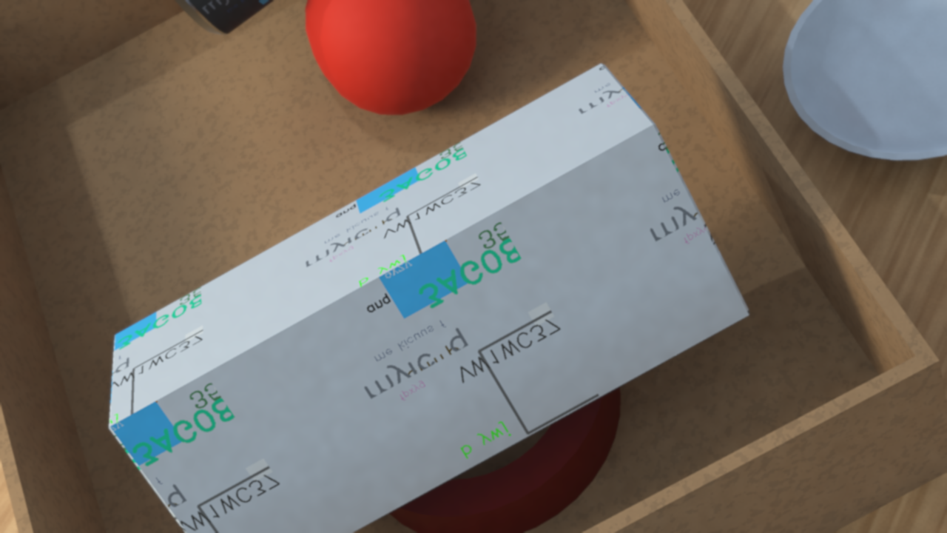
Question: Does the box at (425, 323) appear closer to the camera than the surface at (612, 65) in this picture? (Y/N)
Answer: Y

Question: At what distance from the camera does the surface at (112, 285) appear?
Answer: The surface at (112, 285) sits about 74.6cm away.

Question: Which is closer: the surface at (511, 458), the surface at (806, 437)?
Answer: It looks like the surface at (806, 437) is nearer.

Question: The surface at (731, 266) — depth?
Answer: I'd estimate 65.4cm.

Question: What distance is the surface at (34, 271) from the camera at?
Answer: Roughly 76.5cm from the viewpoint.

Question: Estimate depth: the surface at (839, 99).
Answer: Somewhere near 67.8cm.

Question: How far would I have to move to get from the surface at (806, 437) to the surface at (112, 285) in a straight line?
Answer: It's about 34.2cm.

